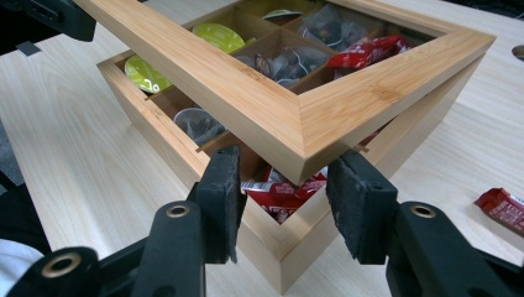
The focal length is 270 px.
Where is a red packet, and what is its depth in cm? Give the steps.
Position in the image: (501, 206)
Edge pixels: (498, 221), (513, 195)
Apparent size = sqrt((513 - 498)**2 + (221 - 195)**2) = 30 px
True size ~ 2.2 cm
Distance from the camera = focal length * true size / apparent size = 270 * 2.2 / 30 = 19.8 cm
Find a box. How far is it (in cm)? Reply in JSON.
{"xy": [297, 123], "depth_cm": 8.1}
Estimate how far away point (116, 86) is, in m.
0.21
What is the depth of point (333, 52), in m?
0.22
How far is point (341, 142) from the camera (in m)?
0.08
